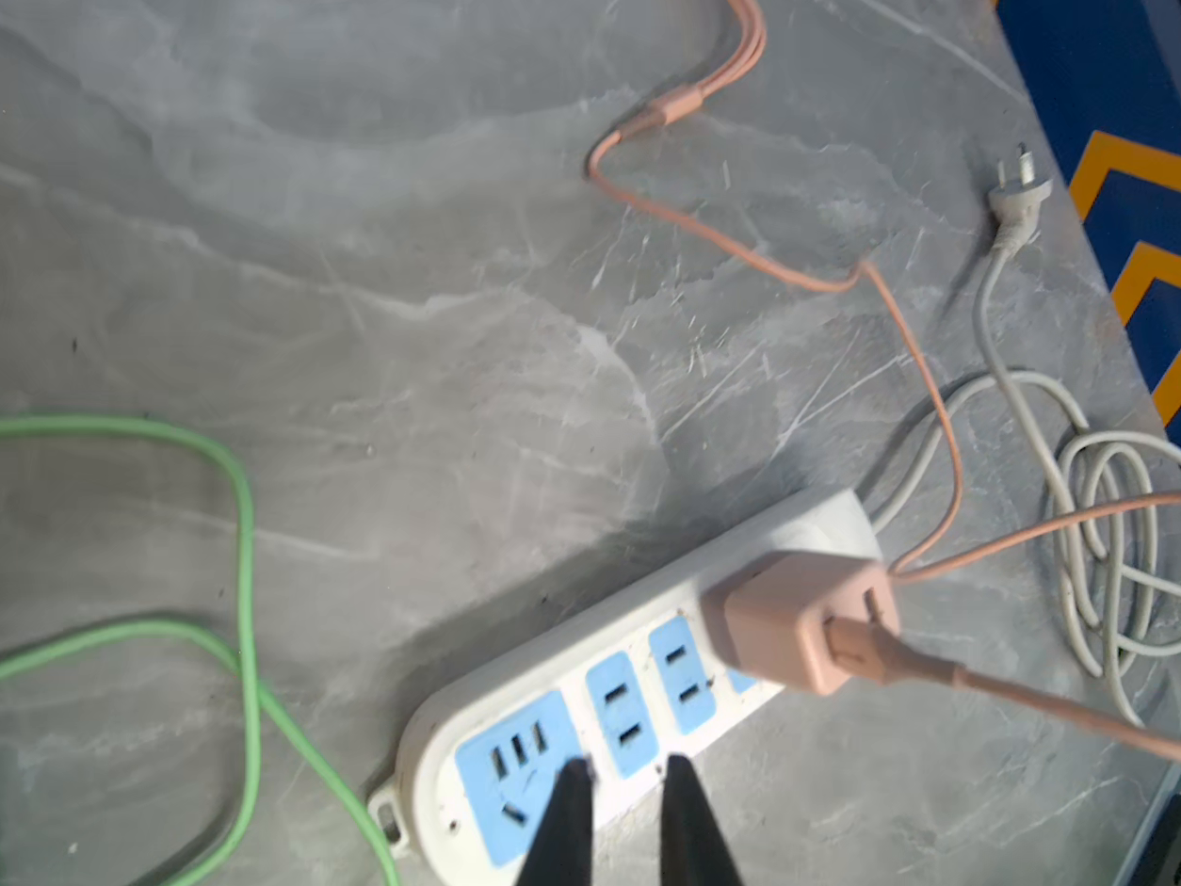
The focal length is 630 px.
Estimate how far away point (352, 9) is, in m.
0.220
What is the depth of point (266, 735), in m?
0.180
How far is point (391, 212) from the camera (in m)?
0.216
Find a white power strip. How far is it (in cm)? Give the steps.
Location: (622, 691)
Opposite edges: (584, 612), (680, 752)
Span in the image = √((680 - 584)² + (752 - 612)²) = 170 px
Actual span ≈ 5.2 cm
Depth = focal length · actual span / span in the image = 630 · 5.2 / 170 = 19.3 cm
